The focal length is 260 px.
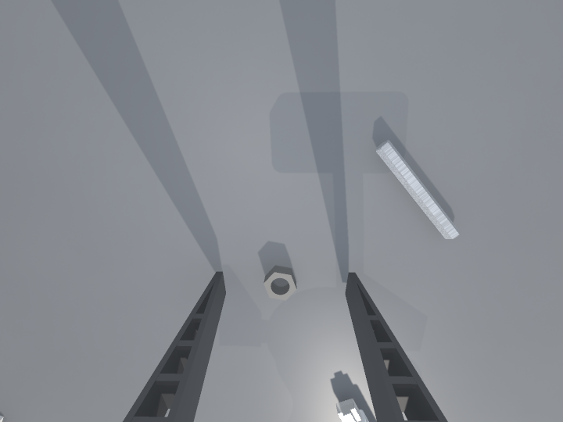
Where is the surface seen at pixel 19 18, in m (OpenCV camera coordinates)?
(-0.123, -0.091, 0.120)

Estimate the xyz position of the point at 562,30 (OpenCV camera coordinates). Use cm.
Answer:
(12.4, -8.0, 11.3)

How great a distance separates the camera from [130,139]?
0.435ft

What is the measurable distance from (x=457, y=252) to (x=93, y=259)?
0.21 meters

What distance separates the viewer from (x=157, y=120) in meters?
0.13

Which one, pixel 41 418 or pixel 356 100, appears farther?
pixel 41 418

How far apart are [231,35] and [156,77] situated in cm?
4.2

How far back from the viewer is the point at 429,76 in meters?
0.12

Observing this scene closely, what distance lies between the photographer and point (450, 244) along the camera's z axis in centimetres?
14.0

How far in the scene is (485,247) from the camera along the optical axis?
0.14 m

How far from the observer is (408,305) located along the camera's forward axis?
0.15m

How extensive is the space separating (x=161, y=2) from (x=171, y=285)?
5.70 inches

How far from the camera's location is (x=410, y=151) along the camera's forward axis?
0.13m

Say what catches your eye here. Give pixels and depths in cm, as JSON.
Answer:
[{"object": "nut", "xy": [278, 290], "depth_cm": 14.7}]

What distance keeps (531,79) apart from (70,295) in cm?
27.3

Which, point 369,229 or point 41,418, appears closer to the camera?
point 369,229

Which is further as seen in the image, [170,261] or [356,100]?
[170,261]

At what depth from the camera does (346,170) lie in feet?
0.43
